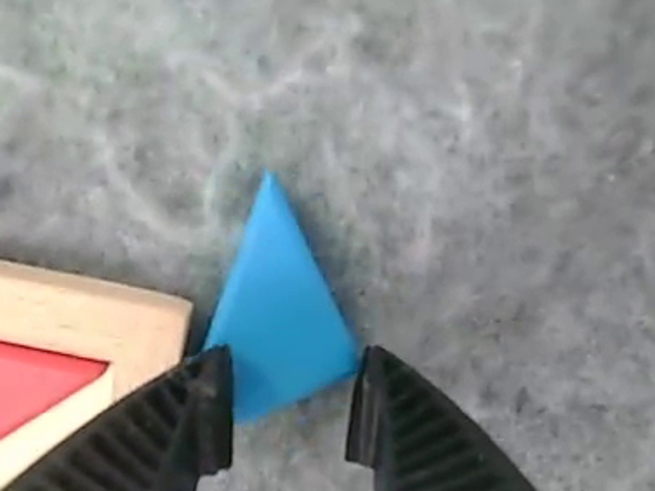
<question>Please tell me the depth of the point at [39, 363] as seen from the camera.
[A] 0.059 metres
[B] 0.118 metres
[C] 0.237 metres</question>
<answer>[B] 0.118 metres</answer>
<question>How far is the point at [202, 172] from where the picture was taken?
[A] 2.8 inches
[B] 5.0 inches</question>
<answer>[B] 5.0 inches</answer>
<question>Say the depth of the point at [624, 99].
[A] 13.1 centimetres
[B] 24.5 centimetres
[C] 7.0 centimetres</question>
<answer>[A] 13.1 centimetres</answer>
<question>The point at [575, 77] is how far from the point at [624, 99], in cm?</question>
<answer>0.9 centimetres</answer>
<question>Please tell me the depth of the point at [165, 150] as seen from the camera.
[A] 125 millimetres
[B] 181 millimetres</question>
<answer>[A] 125 millimetres</answer>
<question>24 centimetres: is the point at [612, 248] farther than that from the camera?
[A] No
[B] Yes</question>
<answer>[A] No</answer>
